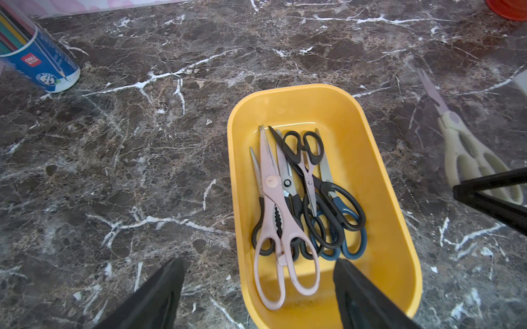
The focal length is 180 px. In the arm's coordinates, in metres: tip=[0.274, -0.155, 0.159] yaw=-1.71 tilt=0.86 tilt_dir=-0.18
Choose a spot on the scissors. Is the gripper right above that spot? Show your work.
Scissors: at (476, 154)
Going straight down, the gripper lands at: (253, 255)
Gap right in the picture ≈ 0.330 m
Gap up in the picture ≈ 0.126 m
Picture right, in the arm's axes = (cos(yaw), sin(yaw)) = (cos(-1.71), sin(-1.71)) = (-0.139, -0.990)
Picture up, in the arm's axes = (-sin(yaw), cos(yaw)) = (0.990, -0.139)
Move = gap right × picture right + gap up × picture up = 0.330 × (-0.139, -0.990) + 0.126 × (0.990, -0.139) = (0.079, -0.344) m
Goal = tip + move = (0.274, -0.155) + (0.079, -0.344) = (0.353, -0.499) m
Distance to move = √(0.079² + (-0.344)²) = 0.353 m
Lined up (within 0.02 m)? 0.353 ≥ 0.02, so no
